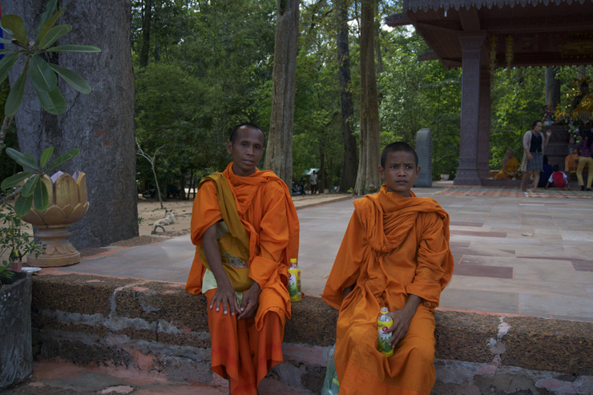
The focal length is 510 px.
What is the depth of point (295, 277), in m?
3.092
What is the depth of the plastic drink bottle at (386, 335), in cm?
239.8
